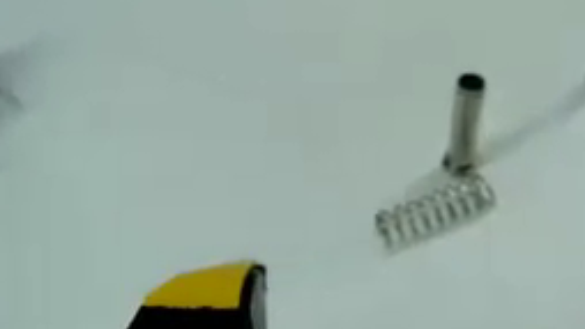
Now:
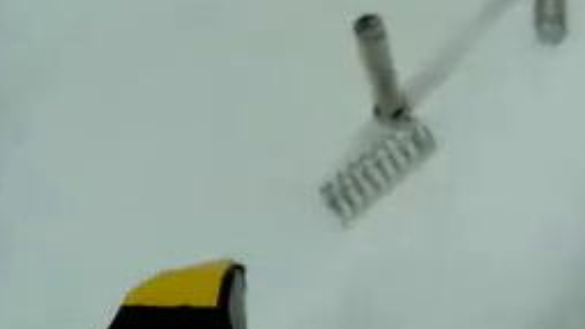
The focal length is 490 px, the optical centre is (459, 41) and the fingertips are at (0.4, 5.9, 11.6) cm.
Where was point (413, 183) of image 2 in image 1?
[466, 234]
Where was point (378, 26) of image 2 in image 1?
[480, 87]
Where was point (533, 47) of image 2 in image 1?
out of view
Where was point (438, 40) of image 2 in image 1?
[519, 114]
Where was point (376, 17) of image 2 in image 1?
[479, 78]
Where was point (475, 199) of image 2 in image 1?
[518, 263]
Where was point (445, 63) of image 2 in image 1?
[519, 136]
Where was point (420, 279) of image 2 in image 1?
[448, 321]
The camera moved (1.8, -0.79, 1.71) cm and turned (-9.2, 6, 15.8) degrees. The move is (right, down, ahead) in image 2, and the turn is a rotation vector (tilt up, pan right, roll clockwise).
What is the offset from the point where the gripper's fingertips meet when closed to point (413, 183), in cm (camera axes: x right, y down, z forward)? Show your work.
In image 1: (466, 234)
Lens distortion: too large to triangulate
Depth ≈ 19.6 cm
Right of the camera ≈ -1.9 cm
Down from the camera ≈ 5.9 cm
From the fingertips = (right, down, depth) - fingertips = (-1.9, 5.9, 19.6) - (0.4, 5.9, 11.6) = (-2.3, 0.0, 8.0) cm
If I closed now, would that point be between the fingertips? no
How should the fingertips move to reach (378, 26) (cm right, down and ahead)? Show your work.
In image 1: (480, 87)
Lens distortion: small
With the camera's turn undone = (480, 87) rotated by (9.2, -6, -15.8) degrees = (430, 9)
Disparity in x = 430 - 378 = 52 px
Pixels from centre = 430 - 459 = -29 px
Depth = (focal length * move right - pixels from centre * move ahead) / disparity = (490 * 1.8 - (-29) * 1.71) / 52 = (882 - (-49.59)) / 52 = 931.59 / 52 = 17.9 cm
Right of the camera = (x - centre x) * depth / focal length = (378 - 459) * 17.9 / 490 = -3.0 cm
Down from the camera = (y - centre y) * depth / focal length = (26 - 41) * 17.9 / 490 = -0.5 cm
From the fingertips = (right, down, depth) - fingertips = (-3.0, -0.5, 17.9) - (0.4, 5.9, 11.6) = (-3.4, -6.4, 6.3) cm
If I closed now, would that point be between the fingertips? no
